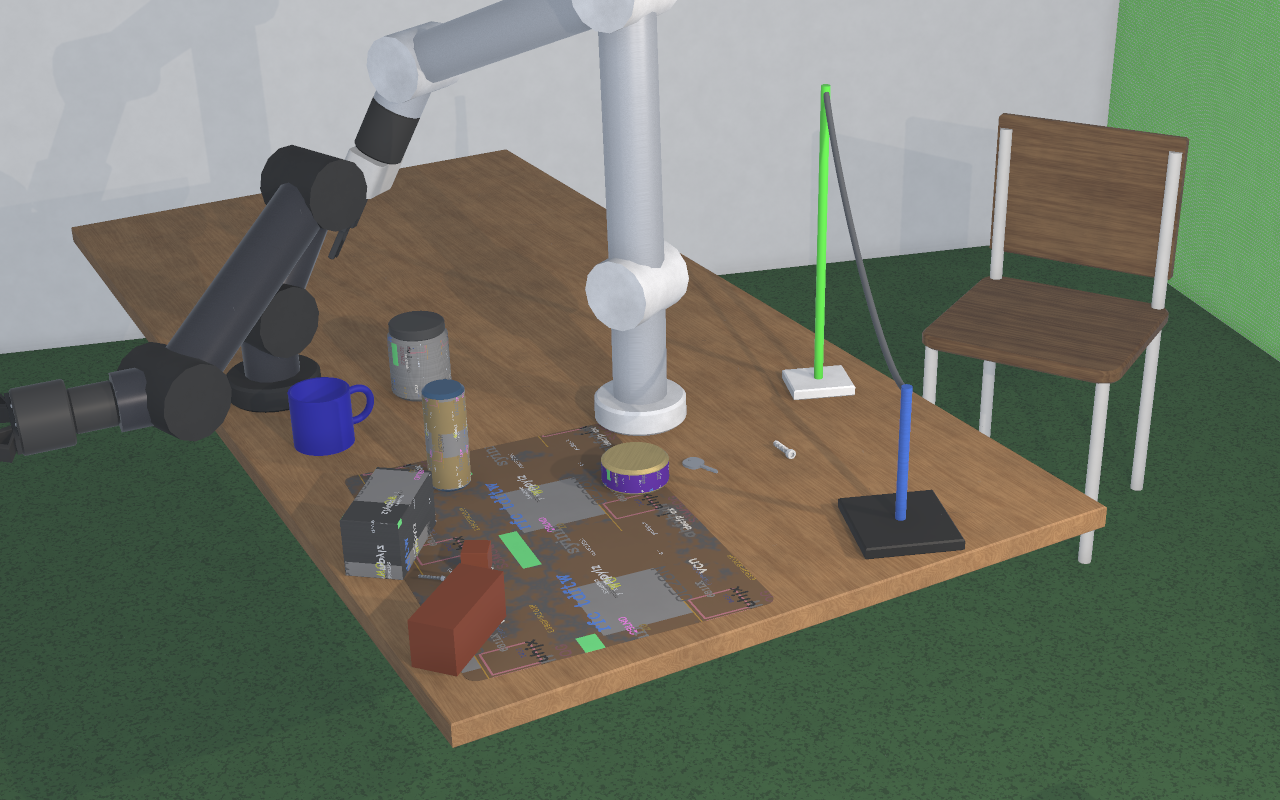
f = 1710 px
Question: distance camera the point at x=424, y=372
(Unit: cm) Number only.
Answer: 235

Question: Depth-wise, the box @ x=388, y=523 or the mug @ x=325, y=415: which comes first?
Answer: box

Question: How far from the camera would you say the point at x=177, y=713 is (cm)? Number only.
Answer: 329

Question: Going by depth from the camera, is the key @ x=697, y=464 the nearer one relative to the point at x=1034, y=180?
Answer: yes

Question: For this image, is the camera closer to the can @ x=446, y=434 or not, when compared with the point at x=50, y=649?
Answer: yes

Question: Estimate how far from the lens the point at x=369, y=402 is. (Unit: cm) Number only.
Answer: 228

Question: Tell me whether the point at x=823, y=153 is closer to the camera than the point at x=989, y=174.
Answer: yes

